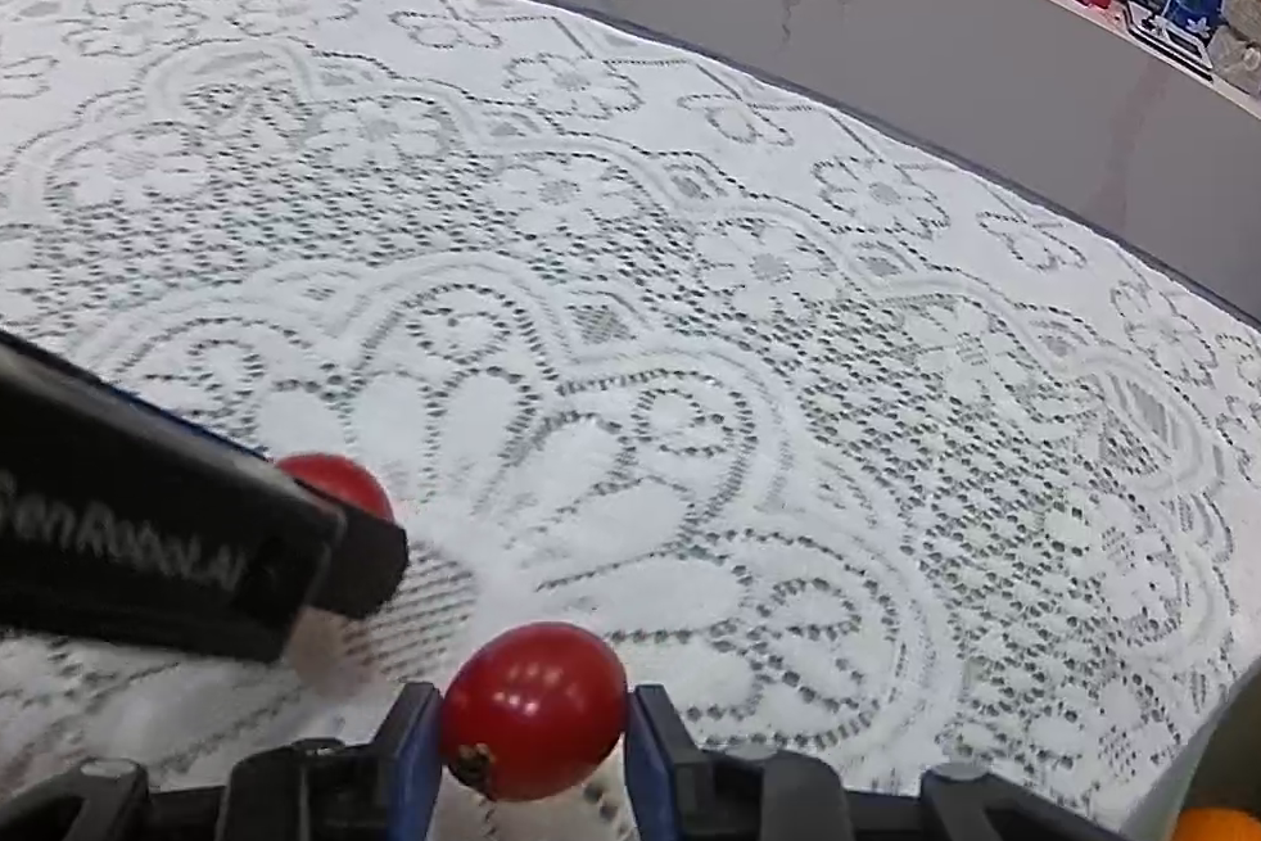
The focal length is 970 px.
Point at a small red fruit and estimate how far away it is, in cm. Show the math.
Pixel: (533, 713)
Endpoints: (534, 624), (534, 799)
Apparent size = 799 - 624 = 175 px
Actual size: about 2.7 cm
Distance = focal length * actual size / apparent size = 970 * 2.7 / 175 = 15.0 cm
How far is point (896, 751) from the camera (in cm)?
20.3
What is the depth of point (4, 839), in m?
0.072
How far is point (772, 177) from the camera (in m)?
0.362
